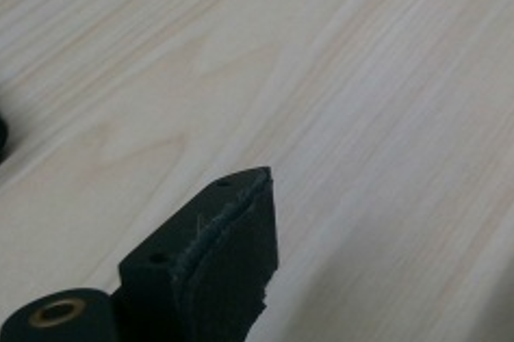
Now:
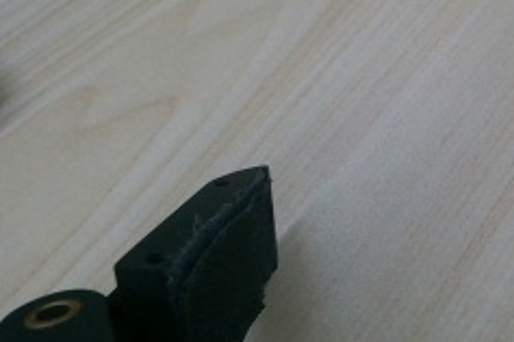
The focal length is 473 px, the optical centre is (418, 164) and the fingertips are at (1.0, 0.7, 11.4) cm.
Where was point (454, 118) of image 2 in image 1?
[439, 159]
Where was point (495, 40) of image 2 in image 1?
[477, 84]
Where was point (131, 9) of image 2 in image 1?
[139, 46]
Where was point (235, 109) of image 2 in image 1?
[241, 148]
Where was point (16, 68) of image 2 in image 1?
[33, 104]
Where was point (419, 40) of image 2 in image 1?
[408, 83]
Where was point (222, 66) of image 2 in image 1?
[227, 105]
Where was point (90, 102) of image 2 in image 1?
[105, 140]
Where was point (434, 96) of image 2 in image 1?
[422, 138]
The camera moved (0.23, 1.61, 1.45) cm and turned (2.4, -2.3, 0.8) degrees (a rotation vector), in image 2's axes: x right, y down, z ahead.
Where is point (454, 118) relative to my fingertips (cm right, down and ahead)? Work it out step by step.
Match in image 1: (439, 159)
Lens distortion: small
Without the rotation = (439, 159) rotated by (-2.4, 2.3, -0.8) degrees = (458, 178)
Parallax in y = 178 - 118 = 60 px
Pixels from centre = 178 - 164 = 14 px
Depth = (focal length * move down - pixels from centre * move ahead) / parallax = (473 * 1.61 - 14 * 1.45) / 60 = (761.53 - 20.3) / 60 = 741.23 / 60 = 12.4 cm
Right of the camera = (x - centre x) * depth / focal length = (454 - 418) * 12.4 / 473 = 0.9 cm
Down from the camera = (y - centre y) * depth / focal length = (118 - 164) * 12.4 / 473 = -1.2 cm
From the fingertips = (right, down, depth) - fingertips = (0.9, -1.2, 12.4) - (1.0, 0.7, 11.4) = (-0.1, -1.9, 1.0) cm
Would the fingertips close on that exact spot? no
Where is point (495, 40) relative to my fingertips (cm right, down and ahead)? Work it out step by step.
Match in image 1: (477, 84)
Lens distortion: small
Without the rotation = (477, 84) rotated by (-2.4, 2.3, -0.8) degrees = (495, 103)
Parallax in y = 103 - 40 = 63 px
Pixels from centre = 103 - 164 = -61 px
Depth = (focal length * move down - pixels from centre * move ahead) / parallax = (473 * 1.61 - (-61) * 1.45) / 63 = (761.53 - (-88.45)) / 63 = 849.98 / 63 = 13.5 cm
Right of the camera = (x - centre x) * depth / focal length = (495 - 418) * 13.5 / 473 = 2.2 cm
Down from the camera = (y - centre y) * depth / focal length = (40 - 164) * 13.5 / 473 = -3.5 cm
From the fingertips = (right, down, depth) - fingertips = (2.2, -3.5, 13.5) - (1.0, 0.7, 11.4) = (1.2, -4.2, 2.1) cm
Would the fingertips close on that exact spot? no
